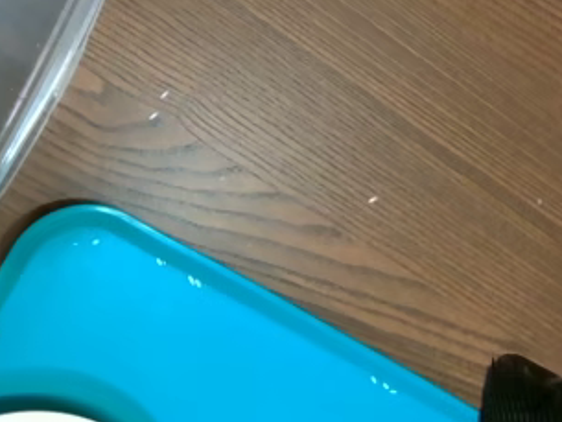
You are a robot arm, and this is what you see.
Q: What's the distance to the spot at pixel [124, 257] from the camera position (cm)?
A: 35.8
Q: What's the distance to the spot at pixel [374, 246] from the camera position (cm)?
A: 43.1
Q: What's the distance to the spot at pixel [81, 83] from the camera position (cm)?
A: 34.1
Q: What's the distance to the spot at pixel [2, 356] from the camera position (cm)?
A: 33.6
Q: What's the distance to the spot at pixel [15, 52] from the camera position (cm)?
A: 31.9
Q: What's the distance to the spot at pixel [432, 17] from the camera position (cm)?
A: 43.0
